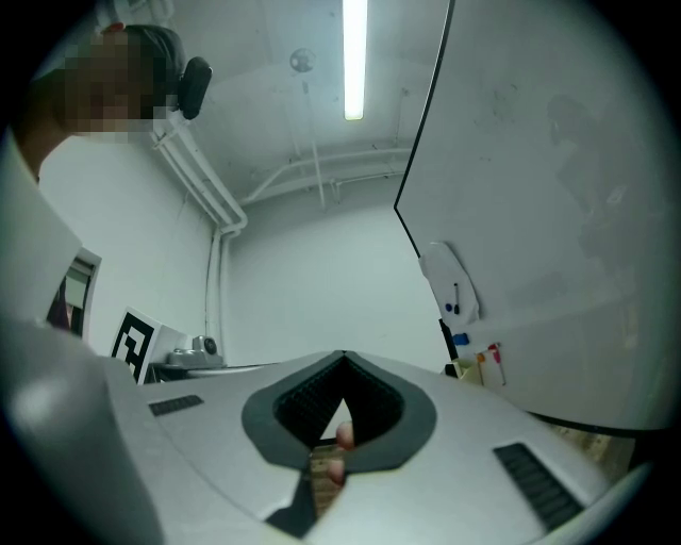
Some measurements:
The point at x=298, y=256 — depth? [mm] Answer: 2119 millimeters
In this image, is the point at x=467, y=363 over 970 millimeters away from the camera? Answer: no
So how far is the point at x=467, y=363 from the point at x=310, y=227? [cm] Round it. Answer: 228 centimeters
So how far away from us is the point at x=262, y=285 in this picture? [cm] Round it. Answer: 197 centimeters
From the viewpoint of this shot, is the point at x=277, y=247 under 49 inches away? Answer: no
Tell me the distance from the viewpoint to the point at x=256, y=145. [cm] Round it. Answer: 172 centimeters
